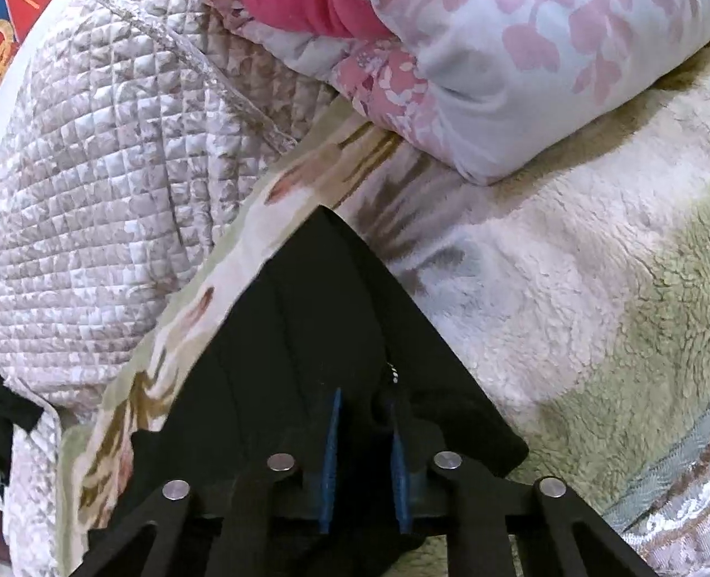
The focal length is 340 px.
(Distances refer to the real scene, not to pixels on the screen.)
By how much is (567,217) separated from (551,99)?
5.1 cm

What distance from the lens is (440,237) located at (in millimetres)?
181

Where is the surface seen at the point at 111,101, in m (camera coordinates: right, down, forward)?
(-0.330, -0.261, 0.327)

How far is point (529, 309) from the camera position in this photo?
124 mm

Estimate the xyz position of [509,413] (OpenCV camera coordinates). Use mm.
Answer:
(59, 47, 115)

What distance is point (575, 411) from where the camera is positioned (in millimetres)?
97

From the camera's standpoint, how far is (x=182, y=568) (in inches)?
1.79

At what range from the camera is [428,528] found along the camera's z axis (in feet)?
0.200

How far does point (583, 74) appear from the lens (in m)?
0.089

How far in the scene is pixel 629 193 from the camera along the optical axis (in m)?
0.105

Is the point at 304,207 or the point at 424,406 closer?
the point at 424,406

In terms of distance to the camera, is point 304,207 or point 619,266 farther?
point 304,207

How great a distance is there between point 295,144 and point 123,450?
50.8cm

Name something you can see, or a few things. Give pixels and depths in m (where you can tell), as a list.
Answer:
- blanket [613, 297]: 0.097 m
- pants [307, 314]
- dark garment [0, 415]
- folded pink floral duvet [502, 35]: 0.082 m

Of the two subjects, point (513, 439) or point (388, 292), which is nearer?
point (513, 439)

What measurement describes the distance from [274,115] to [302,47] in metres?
0.123

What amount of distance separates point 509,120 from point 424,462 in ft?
0.418

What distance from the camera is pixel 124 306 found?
0.481 metres
